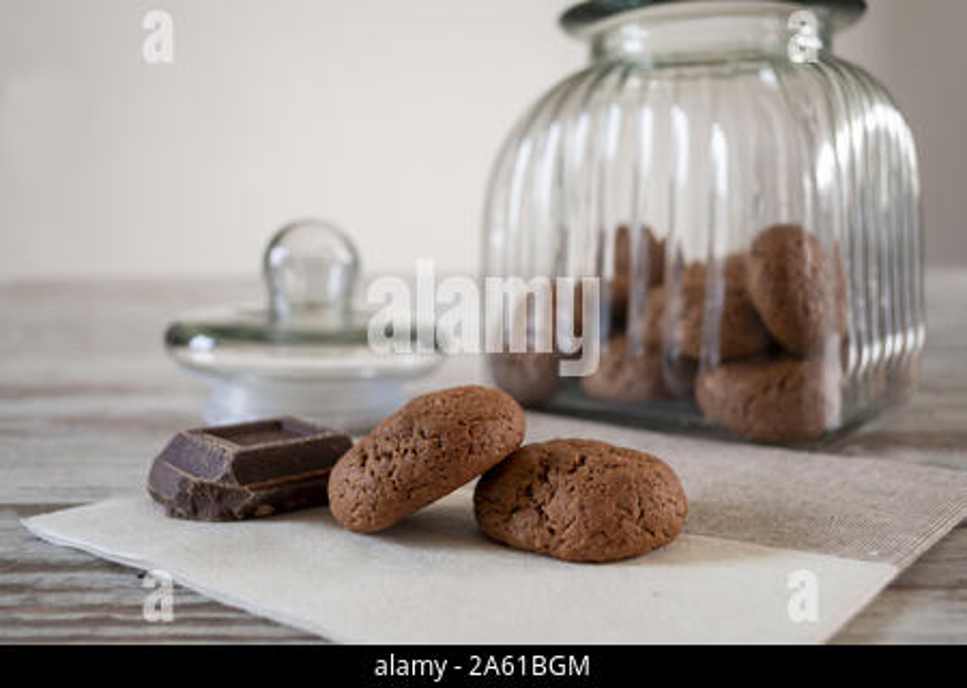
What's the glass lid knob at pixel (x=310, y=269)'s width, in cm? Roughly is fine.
About 4 centimeters, judging by the image.
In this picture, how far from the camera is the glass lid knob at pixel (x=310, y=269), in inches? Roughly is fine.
I'd say 24 inches.
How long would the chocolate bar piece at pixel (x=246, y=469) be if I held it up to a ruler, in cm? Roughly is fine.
Maybe 6 centimeters.
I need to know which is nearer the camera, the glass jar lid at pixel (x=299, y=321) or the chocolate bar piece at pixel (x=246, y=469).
Should be the chocolate bar piece.
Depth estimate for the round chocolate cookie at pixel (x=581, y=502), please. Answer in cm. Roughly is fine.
Close to 44 centimeters.
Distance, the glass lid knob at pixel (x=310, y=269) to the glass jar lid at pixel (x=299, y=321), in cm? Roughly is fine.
2 centimeters or so.
